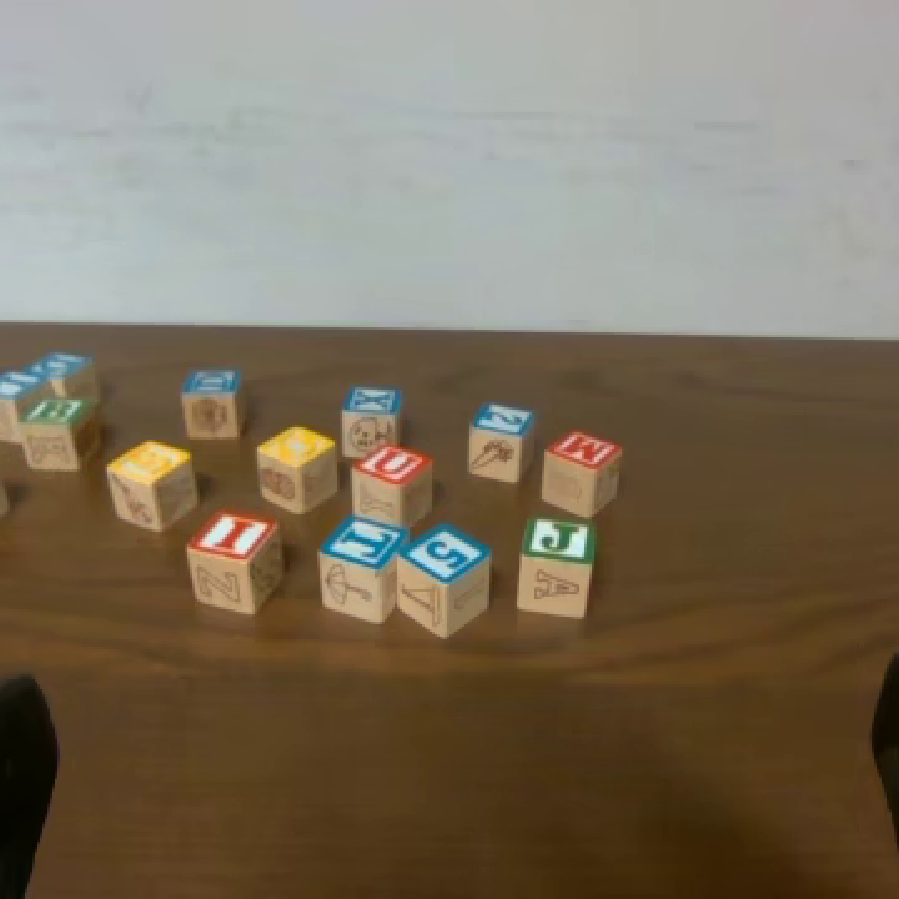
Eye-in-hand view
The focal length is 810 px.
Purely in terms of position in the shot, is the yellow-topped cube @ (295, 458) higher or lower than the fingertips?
higher
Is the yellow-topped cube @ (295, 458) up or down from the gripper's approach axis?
down
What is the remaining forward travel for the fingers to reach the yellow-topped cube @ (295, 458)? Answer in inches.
11.4 in
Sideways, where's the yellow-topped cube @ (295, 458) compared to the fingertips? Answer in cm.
7.6 cm to the left
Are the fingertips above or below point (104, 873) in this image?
above
